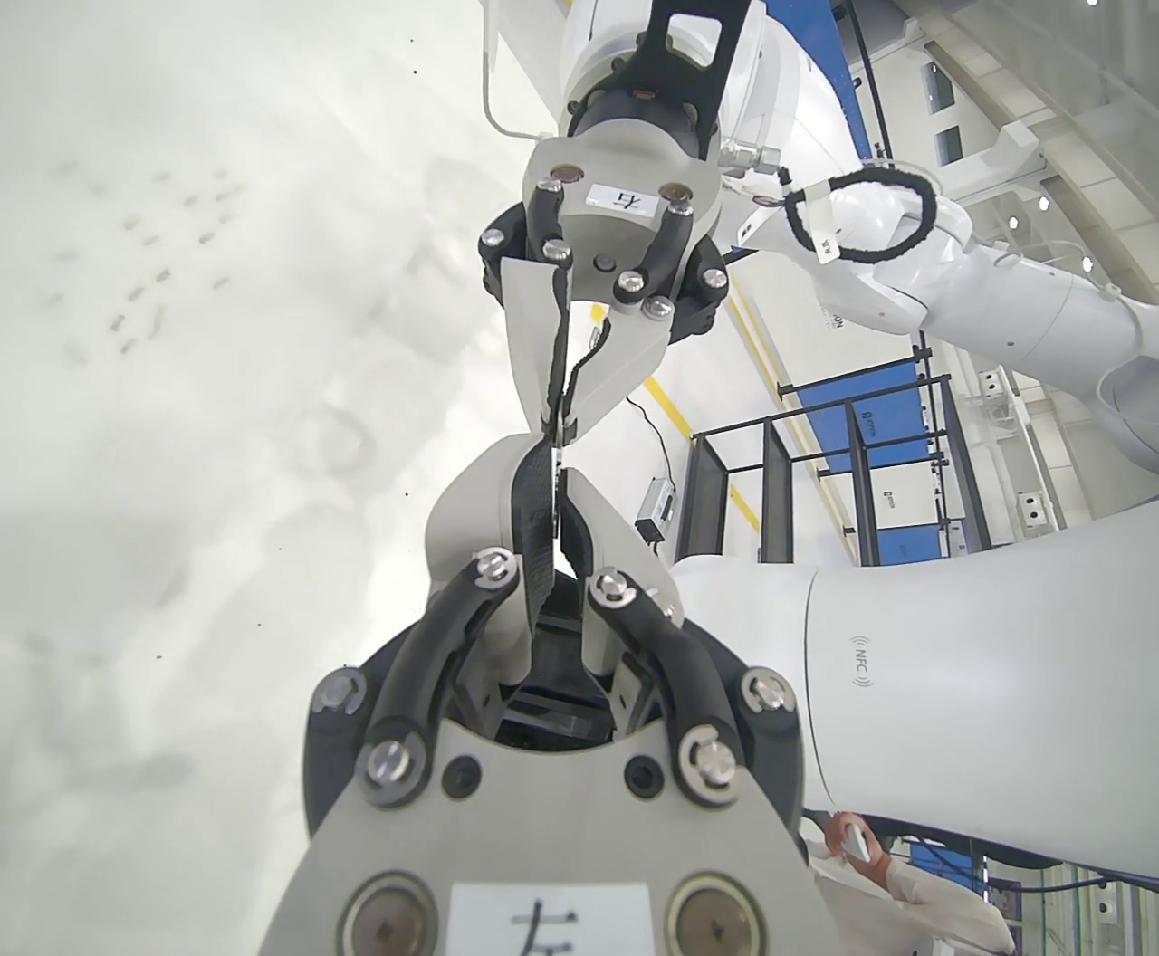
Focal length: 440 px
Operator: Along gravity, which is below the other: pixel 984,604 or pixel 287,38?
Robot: pixel 287,38
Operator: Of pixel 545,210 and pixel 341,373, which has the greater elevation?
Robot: pixel 545,210
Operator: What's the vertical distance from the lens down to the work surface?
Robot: 23.3 cm
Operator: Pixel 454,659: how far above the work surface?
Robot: 17.2 cm
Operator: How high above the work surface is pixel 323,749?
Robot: 16.0 cm
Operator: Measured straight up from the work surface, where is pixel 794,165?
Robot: 22.7 cm
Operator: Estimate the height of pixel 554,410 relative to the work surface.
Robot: 16.3 cm
